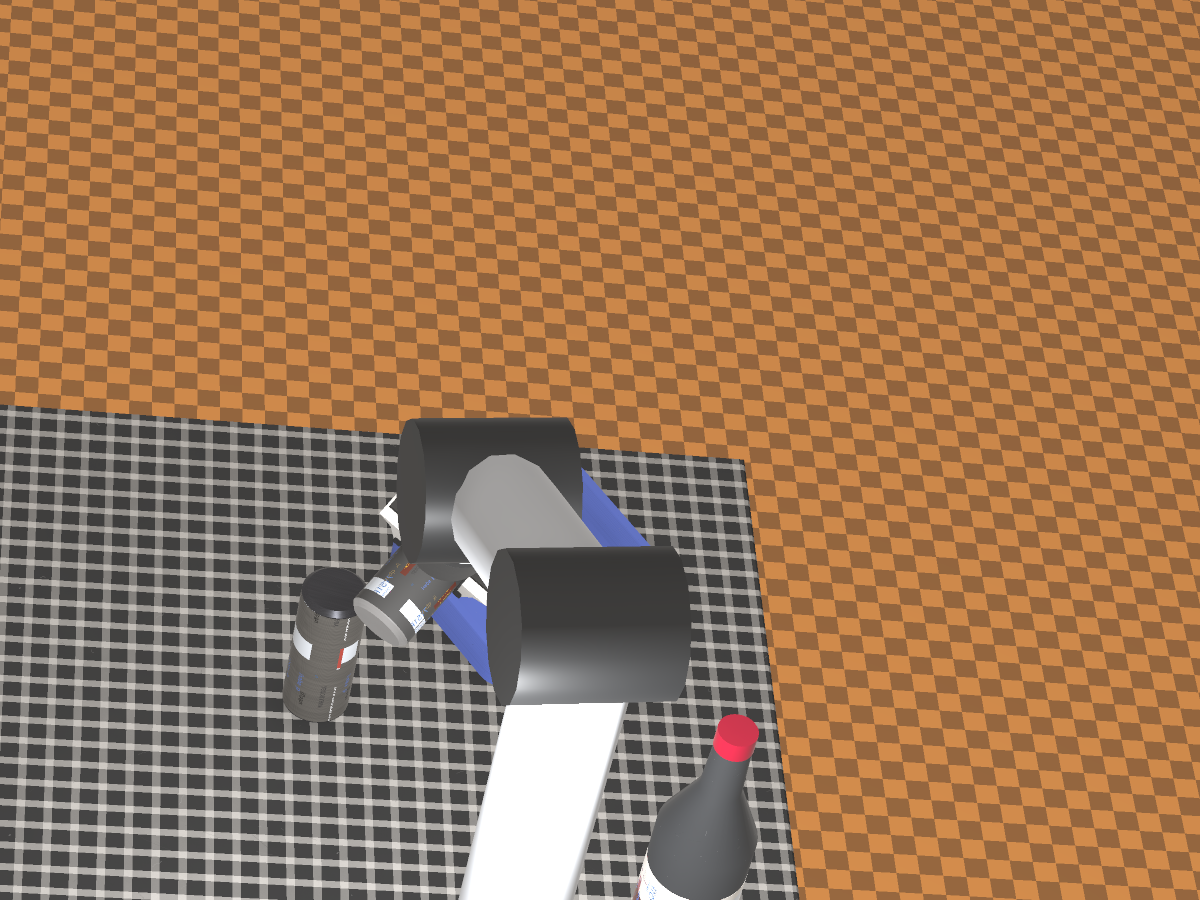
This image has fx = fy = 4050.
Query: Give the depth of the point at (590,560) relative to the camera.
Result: Around 261cm.
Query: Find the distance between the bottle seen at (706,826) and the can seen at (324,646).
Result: Around 38cm.
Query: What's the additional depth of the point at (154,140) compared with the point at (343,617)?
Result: Around 190cm.
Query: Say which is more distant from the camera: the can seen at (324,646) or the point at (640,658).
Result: The can seen at (324,646).
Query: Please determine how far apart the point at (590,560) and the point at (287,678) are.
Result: Around 64cm.
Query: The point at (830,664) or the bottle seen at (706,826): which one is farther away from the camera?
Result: The point at (830,664).
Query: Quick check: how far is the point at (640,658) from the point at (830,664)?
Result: Around 203cm.
